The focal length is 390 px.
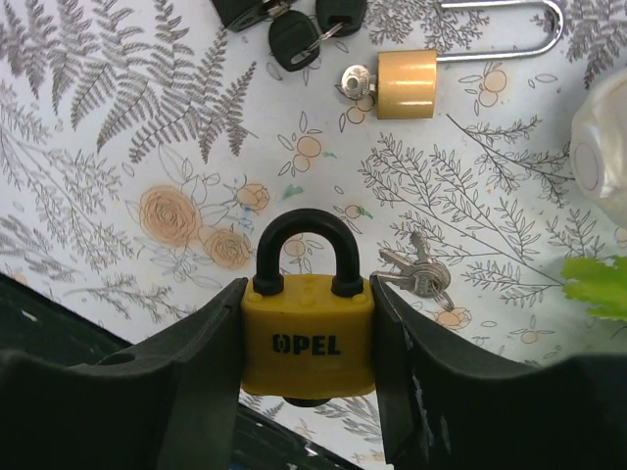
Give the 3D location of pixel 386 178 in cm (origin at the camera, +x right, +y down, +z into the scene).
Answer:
(3.9, -3.2, 20.5)

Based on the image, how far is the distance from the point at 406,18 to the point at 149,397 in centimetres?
18.3

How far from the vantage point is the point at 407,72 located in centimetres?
17.1

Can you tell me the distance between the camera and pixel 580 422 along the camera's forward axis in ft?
0.115

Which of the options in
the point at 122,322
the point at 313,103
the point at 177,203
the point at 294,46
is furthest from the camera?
the point at 122,322

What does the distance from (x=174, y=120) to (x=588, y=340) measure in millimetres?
269

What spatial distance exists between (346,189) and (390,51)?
7.1cm

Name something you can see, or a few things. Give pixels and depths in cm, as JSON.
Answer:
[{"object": "yellow padlock", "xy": [309, 333], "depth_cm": 11.8}]

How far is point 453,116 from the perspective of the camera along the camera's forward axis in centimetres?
18.7

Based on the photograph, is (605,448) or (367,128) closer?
(605,448)

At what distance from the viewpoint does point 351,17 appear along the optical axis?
165 millimetres

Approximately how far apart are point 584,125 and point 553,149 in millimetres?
36

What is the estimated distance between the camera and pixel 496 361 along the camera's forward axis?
7.3 centimetres

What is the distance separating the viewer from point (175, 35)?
0.192 meters

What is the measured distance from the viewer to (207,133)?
21.0cm

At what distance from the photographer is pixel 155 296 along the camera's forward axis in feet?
0.862

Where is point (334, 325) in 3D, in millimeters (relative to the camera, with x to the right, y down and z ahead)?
(6, 27, 118)

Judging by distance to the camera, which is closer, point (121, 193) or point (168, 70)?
point (168, 70)
